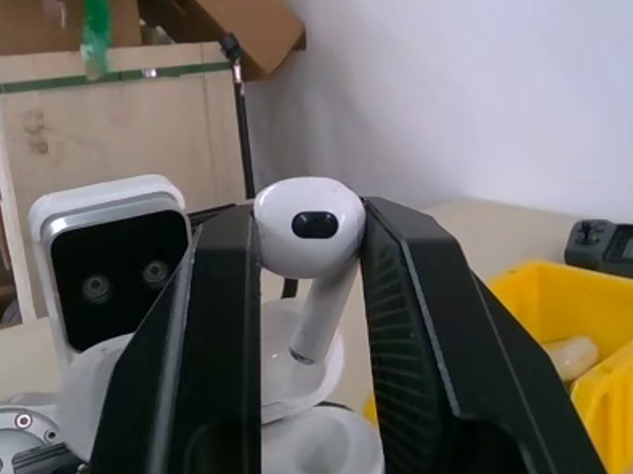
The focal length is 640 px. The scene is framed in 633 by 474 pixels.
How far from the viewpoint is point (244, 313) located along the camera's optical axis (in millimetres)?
68

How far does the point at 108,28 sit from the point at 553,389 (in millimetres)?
1067

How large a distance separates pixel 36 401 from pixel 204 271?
207 millimetres

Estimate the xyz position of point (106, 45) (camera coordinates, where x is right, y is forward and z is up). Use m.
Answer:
(-0.348, 1.006, 0.317)

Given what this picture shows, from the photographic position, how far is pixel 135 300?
7.35 inches

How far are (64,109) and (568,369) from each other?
0.857m

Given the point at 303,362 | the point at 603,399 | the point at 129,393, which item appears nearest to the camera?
the point at 129,393

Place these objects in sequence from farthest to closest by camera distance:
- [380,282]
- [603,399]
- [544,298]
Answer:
[544,298] → [603,399] → [380,282]

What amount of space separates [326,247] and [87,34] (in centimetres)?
102.8

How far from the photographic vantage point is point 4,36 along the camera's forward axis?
943 mm

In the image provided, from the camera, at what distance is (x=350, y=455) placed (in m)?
0.108

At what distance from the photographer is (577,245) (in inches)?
27.19

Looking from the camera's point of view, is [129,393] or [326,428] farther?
[326,428]

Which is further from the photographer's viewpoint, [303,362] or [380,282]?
[303,362]

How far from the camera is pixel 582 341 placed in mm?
459

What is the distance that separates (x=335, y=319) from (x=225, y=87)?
1.064m

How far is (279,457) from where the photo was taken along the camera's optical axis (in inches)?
4.32

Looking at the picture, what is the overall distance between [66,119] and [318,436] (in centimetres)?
100.8

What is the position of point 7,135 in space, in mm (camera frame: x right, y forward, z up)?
(-495, 968, 162)

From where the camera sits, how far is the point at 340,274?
0.103m

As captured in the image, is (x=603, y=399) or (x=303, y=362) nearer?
(x=303, y=362)

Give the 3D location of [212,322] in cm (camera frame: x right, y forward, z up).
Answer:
(-1.1, 6.7, -0.9)

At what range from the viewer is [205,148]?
114.0 centimetres
